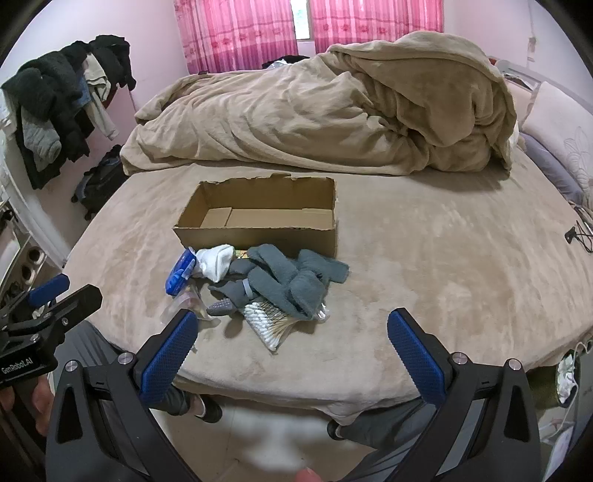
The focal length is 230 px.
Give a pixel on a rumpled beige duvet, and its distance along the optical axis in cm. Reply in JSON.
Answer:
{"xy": [333, 111], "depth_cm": 41.7}

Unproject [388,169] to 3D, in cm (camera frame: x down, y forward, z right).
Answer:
(-17.2, 48.6, 22.4)

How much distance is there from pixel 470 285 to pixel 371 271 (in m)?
0.177

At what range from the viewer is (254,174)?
526mm

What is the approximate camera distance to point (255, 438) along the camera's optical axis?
1.694 ft

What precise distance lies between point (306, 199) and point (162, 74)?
2588mm

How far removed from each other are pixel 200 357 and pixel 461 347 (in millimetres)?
367

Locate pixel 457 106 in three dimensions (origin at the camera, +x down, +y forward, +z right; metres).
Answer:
(-0.270, 0.303, 0.326)

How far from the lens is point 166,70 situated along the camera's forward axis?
5.563 feet

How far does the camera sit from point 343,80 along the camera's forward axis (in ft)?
1.353

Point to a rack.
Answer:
[62,99]

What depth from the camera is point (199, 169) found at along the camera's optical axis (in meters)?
0.580

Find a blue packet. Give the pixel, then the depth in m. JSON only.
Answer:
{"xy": [179, 276], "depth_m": 0.292}

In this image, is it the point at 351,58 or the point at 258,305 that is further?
the point at 351,58

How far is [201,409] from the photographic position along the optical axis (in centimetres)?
49.8

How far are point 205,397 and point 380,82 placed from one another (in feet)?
3.239

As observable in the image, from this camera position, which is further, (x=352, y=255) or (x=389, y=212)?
(x=389, y=212)

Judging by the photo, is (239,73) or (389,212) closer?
(389,212)

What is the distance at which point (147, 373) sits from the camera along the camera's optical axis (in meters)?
0.061

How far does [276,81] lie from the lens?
0.578m
